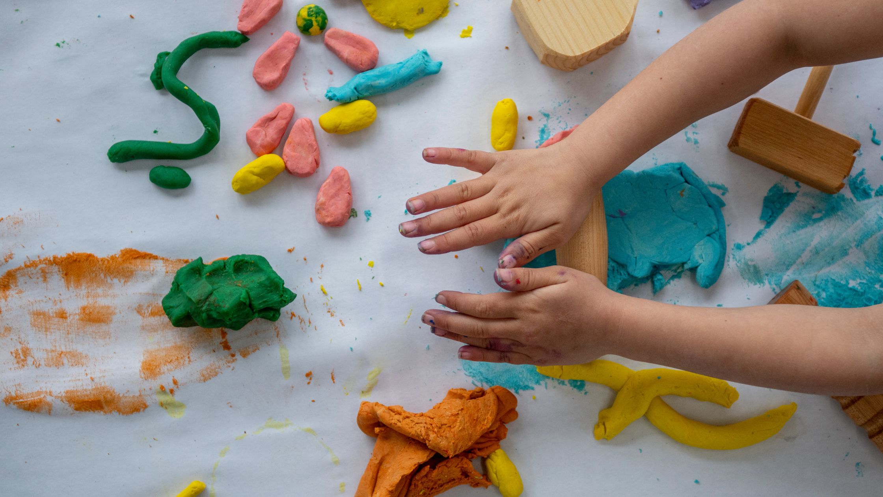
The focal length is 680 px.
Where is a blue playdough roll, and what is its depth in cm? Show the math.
Location: (385, 78)
Edge pixels: (325, 97), (440, 60)
Apparent size = sqrt((440 - 325)**2 + (97 - 60)**2) = 121 px
Real size ~ 8.6 cm
Depth = focal length * real size / apparent size = 680 * 8.6 / 121 = 48.3 cm
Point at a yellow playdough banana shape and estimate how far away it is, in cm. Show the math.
Location: (676, 419)
Edge pixels: (537, 368), (775, 433)
Apparent size = sqrt((775 - 537)**2 + (433 - 368)**2) = 247 px
Real size ~ 17.5 cm
Depth = focal length * real size / apparent size = 680 * 17.5 / 247 = 48.2 cm
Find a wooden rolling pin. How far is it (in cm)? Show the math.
Location: (588, 244)
Edge pixels: (581, 271), (600, 192)
Apparent size = sqrt((600 - 581)**2 + (271 - 192)**2) = 81 px
Real size ~ 5.3 cm
Depth = focal length * real size / apparent size = 680 * 5.3 / 81 = 44.5 cm
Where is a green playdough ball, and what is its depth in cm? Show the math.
Location: (226, 294)
Edge pixels: (163, 301), (297, 295)
Apparent size = sqrt((297 - 163)**2 + (301 - 295)**2) = 134 px
Real size ~ 9.0 cm
Depth = focal length * real size / apparent size = 680 * 9.0 / 134 = 45.7 cm
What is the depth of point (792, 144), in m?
0.47
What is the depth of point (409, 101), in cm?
49.1
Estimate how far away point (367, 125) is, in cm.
48.4
